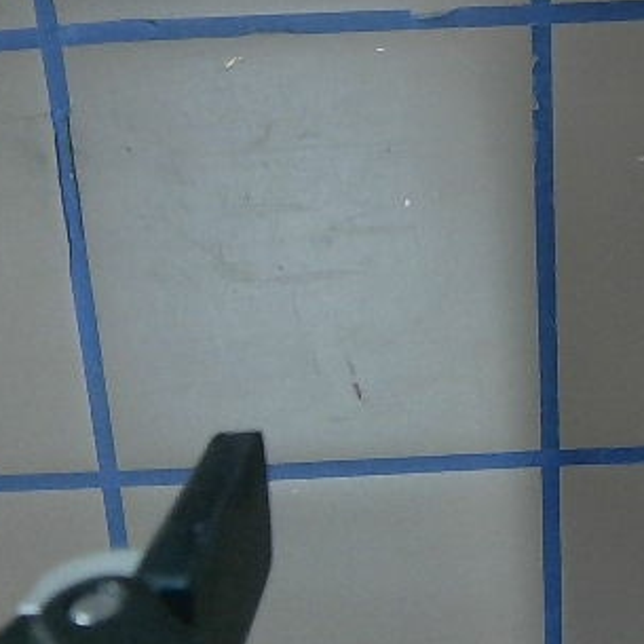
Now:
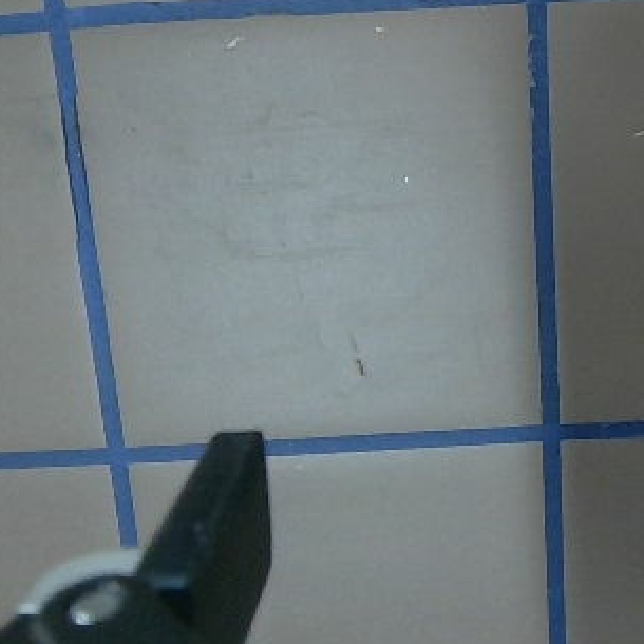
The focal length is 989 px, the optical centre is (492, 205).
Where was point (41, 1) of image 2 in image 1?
[33, 17]
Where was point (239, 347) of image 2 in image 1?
[235, 370]
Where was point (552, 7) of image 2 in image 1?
[556, 29]
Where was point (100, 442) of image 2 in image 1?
[92, 465]
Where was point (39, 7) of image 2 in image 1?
[31, 23]
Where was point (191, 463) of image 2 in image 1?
[187, 477]
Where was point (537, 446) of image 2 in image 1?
[536, 472]
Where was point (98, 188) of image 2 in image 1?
[91, 209]
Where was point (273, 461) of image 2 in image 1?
[268, 484]
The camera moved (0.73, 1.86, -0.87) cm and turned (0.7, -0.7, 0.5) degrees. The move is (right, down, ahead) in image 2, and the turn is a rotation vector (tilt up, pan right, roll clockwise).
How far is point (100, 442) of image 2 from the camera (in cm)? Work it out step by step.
In image 1: (92, 465)
Lens distortion: small
With the camera's turn undone = (92, 465) rotated by (-0.7, 0.7, -0.5) degrees = (107, 480)
Disparity in y = 480 - 442 = 38 px
Pixels from centre = 480 - 205 = 275 px
Depth = (focal length * move down - pixels from centre * move ahead) / disparity = (989 * 1.86 - 275 * (-0.87)) / 38 = (1839.54 - (-239.25)) / 38 = 2078.79 / 38 = 54.7 cm
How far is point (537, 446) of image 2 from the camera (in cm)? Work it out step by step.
In image 1: (536, 472)
Lens distortion: small
With the camera's turn undone = (536, 472) rotated by (-0.7, 0.7, -0.5) degrees = (551, 485)
Disparity in y = 485 - 446 = 39 px
Pixels from centre = 485 - 205 = 280 px
Depth = (focal length * move down - pixels from centre * move ahead) / disparity = (989 * 1.86 - 280 * (-0.87)) / 39 = (1839.54 - (-243.6)) / 39 = 2083.14 / 39 = 53.4 cm
